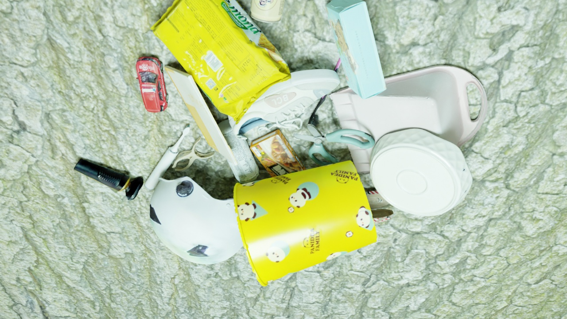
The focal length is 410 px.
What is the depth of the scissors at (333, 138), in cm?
86.4
